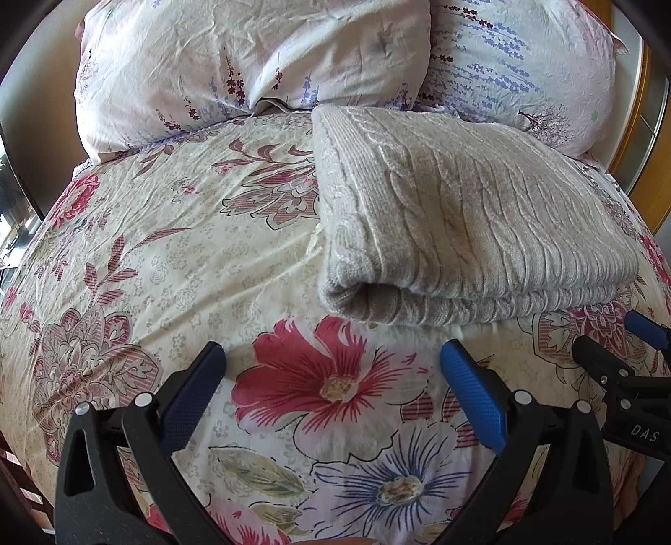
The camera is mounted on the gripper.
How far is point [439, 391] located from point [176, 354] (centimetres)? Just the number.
12.4
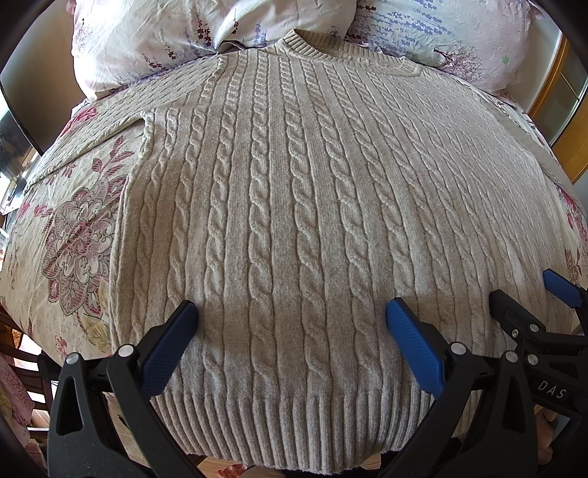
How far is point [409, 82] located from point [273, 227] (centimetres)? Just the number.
29.3
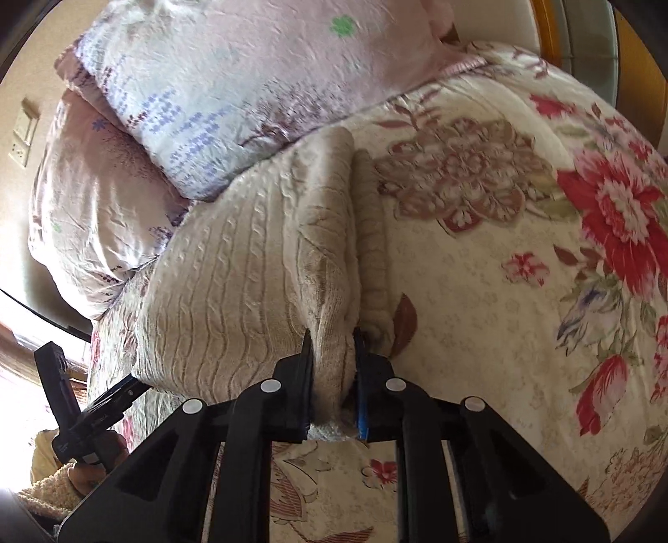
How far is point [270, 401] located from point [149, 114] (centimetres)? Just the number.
32.8
